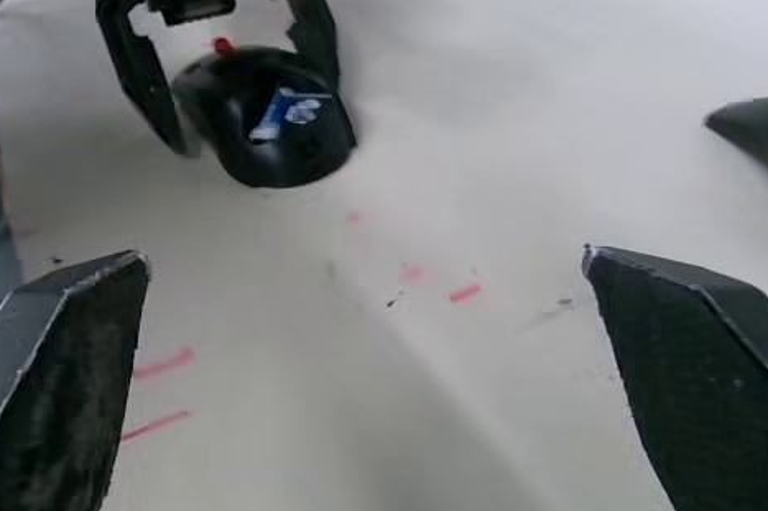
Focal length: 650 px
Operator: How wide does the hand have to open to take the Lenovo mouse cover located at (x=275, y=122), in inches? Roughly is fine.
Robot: Width-wise, the Lenovo mouse cover located at (x=275, y=122) comes in at 2 inches.
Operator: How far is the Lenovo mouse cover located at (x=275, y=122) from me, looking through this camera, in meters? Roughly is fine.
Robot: Looking through the camera, the Lenovo mouse cover located at (x=275, y=122) is about 0.26 meters away.
